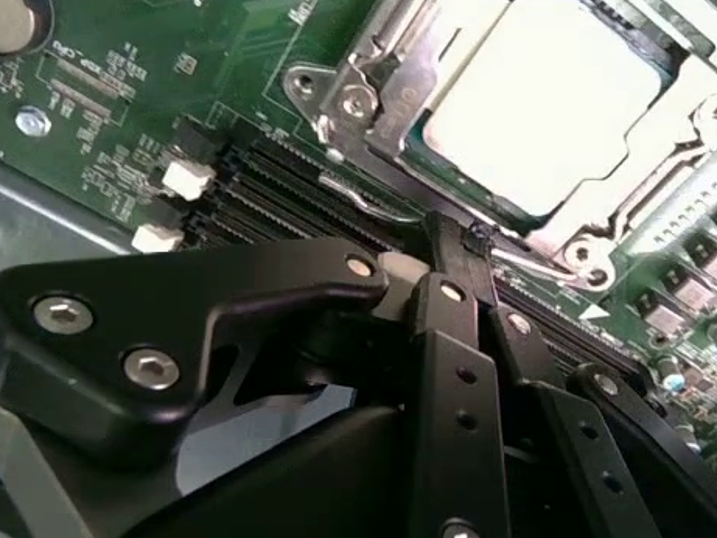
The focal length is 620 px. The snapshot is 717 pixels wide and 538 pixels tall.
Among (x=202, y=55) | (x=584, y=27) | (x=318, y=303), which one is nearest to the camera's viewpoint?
(x=318, y=303)

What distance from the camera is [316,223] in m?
0.165

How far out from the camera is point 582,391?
4.39 inches

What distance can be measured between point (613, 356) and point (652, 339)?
13 mm

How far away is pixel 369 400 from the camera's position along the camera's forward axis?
0.348 ft

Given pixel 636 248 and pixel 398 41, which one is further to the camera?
pixel 636 248

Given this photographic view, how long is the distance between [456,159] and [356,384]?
0.206ft

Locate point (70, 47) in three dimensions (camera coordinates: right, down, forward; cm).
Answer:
(-6.7, -5.2, 15.0)

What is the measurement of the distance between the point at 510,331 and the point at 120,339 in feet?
0.240

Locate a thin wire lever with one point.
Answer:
(363, 199)

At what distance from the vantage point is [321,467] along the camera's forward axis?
0.242 ft

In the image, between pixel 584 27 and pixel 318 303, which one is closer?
pixel 318 303

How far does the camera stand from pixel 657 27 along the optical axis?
0.429 ft

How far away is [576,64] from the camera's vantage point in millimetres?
131

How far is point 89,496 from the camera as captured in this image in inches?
2.62

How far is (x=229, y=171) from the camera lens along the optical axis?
0.151 m

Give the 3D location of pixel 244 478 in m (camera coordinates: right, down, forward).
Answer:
(-0.012, 0.023, 0.068)

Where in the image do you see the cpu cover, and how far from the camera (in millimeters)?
[716,103], 134 millimeters

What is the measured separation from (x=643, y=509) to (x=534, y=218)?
90 millimetres
